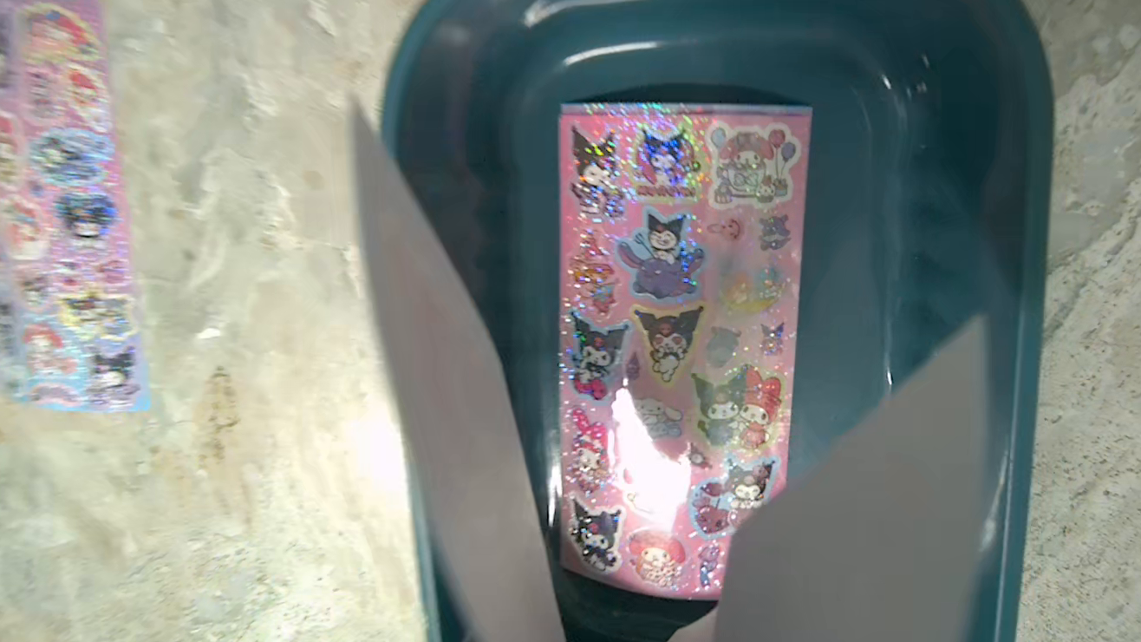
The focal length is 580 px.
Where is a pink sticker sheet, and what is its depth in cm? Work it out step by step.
Position in the image: (680, 180)
Opposite edges: (674, 597), (685, 106)
Span in pixels = √((685 − 674)² + (597 − 106)²) = 491 px
Actual span ≈ 17.6 cm
Depth = focal length × actual span ÷ span in pixels = 580 × 17.6 ÷ 491 = 20.8 cm
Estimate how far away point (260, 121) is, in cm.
23.7
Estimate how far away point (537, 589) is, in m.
0.093
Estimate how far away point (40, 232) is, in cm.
26.2
